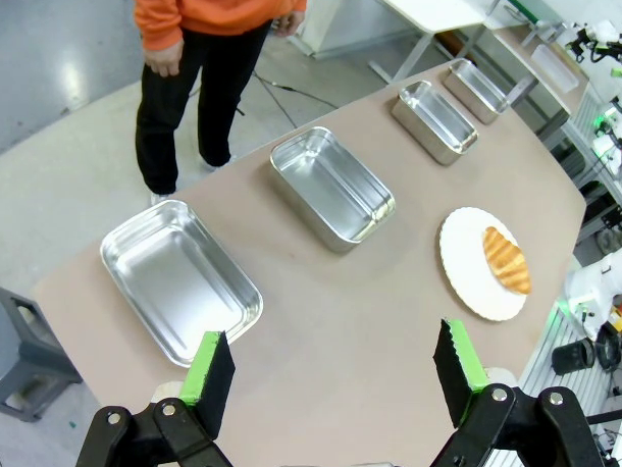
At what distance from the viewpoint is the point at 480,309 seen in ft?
1.899

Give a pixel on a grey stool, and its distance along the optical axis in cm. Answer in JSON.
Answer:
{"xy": [15, 344], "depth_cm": 63.2}

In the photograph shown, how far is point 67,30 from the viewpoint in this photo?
1.646 m

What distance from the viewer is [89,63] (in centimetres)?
158.8

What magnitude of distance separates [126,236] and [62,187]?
120.0 cm

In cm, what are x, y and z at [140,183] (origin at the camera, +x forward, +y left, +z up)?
(141.2, 70.6, 21.0)

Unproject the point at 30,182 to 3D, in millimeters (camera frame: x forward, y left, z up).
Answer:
(1237, 1188, 222)

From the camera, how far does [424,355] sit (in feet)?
1.708

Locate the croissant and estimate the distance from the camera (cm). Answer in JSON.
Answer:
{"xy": [507, 258], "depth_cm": 61.3}

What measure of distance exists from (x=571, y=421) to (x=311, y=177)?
0.541 metres

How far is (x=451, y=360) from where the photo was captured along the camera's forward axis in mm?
116

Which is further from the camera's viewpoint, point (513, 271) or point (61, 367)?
point (61, 367)

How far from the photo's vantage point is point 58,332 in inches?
14.16

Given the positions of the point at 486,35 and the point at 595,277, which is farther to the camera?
the point at 486,35

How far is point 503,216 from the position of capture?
2.380 ft

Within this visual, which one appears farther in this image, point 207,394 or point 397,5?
point 397,5

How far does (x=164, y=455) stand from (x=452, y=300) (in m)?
0.569

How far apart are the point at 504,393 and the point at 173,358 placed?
0.371m

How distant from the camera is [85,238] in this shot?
1.241 meters
